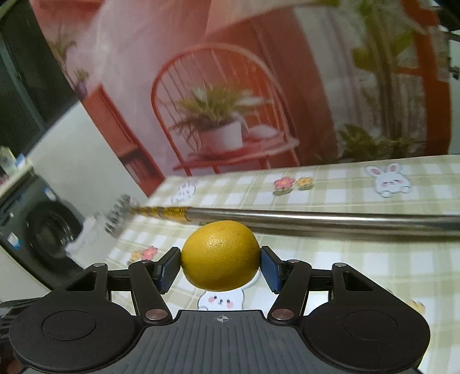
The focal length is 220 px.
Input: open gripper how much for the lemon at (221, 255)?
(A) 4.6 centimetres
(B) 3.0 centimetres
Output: A
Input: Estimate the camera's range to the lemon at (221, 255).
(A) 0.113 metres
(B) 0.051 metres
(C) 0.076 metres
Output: A
